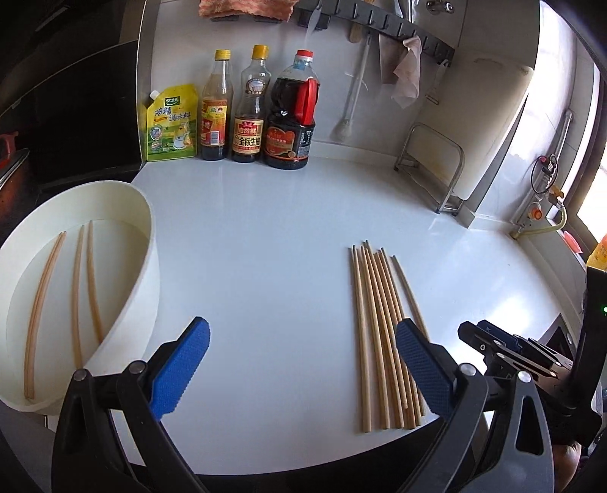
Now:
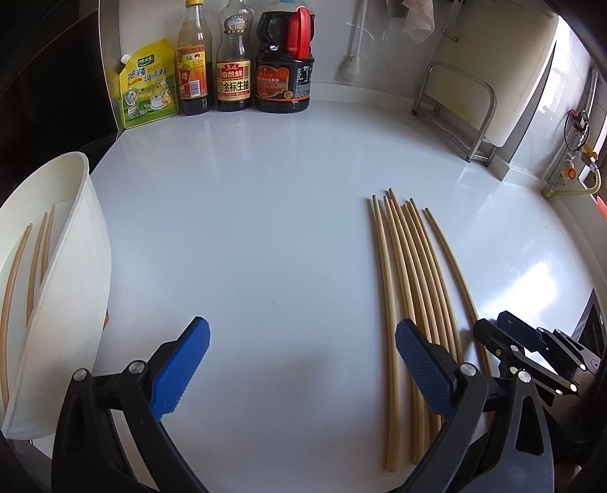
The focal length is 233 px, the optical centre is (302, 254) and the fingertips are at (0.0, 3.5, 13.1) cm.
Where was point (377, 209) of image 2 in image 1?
[355, 256]
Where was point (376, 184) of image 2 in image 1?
[356, 235]
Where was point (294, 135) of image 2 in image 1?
[293, 188]
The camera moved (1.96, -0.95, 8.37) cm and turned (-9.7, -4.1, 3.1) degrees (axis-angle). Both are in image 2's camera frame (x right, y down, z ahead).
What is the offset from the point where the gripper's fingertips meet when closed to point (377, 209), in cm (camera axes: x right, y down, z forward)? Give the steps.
Same point in image 1: (355, 256)
Lens distortion: small
Corrected for the turn = (355, 256) rotated by (9.7, 4.1, -3.1) degrees = (373, 212)
Disparity in x = 373 - 377 = -4 px, too small to triangulate
Depth: about 21.6 cm
Right of the camera: about 7.3 cm
Down from the camera: about -4.4 cm
From the fingertips = (right, down, depth) - fingertips = (7.3, -4.4, 21.6) - (0.0, 3.5, 13.1) = (7.3, -7.9, 8.5) cm
Between the fingers? no
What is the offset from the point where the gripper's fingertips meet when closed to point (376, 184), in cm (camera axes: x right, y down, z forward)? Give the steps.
Same point in image 1: (356, 235)
Lens distortion: small
Corrected for the turn = (356, 235) rotated by (9.7, 4.1, -3.1) degrees = (374, 190)
Disparity in y = 190 - 184 = 6 px, too small to triangulate
Depth: about 24.8 cm
Right of the camera: about 8.5 cm
Down from the camera: about -8.0 cm
From the fingertips = (right, down, depth) - fingertips = (8.5, -8.0, 24.8) - (0.0, 3.5, 13.1) = (8.5, -11.5, 11.7) cm
Between the fingers? no
